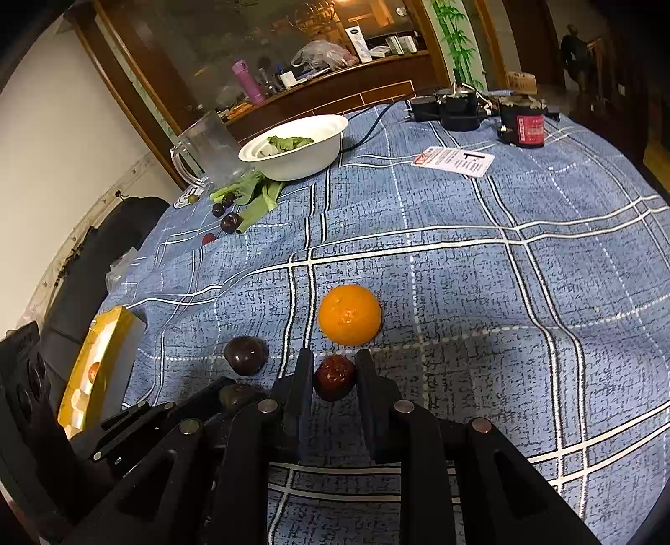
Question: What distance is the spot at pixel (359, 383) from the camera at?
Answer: 4.0 in

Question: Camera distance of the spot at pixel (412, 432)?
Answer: 2.6 in

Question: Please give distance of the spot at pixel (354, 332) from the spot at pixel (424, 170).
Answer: 7.6 in

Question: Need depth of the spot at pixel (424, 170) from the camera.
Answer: 9.1 in

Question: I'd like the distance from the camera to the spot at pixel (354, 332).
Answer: 5.3 in

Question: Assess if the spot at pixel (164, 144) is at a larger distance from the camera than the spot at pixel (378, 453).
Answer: yep

